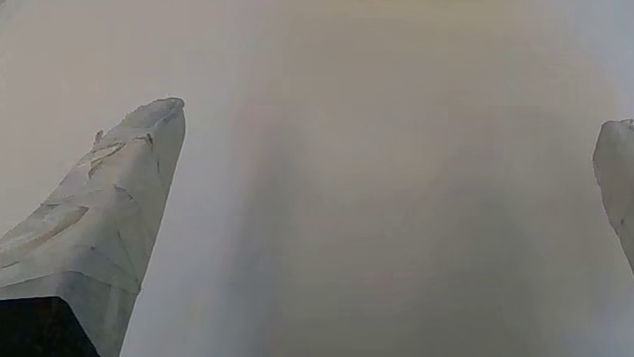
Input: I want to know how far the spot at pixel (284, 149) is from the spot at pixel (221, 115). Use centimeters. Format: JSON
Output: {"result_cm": 2.8}
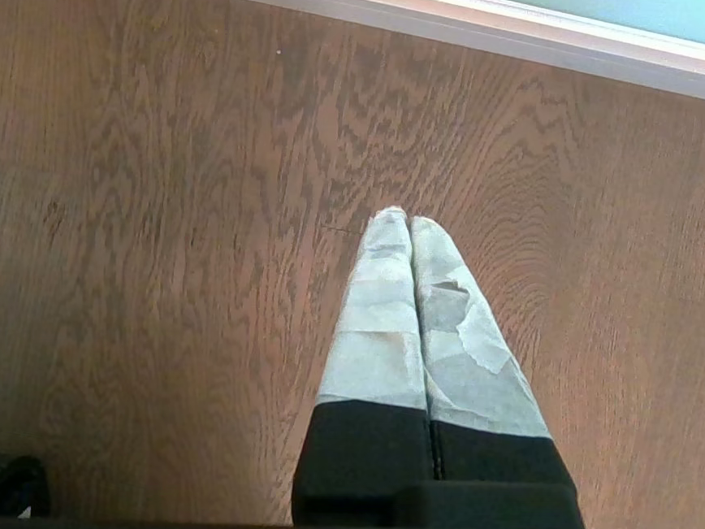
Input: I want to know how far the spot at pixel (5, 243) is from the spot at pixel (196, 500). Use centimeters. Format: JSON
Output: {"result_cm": 33.7}
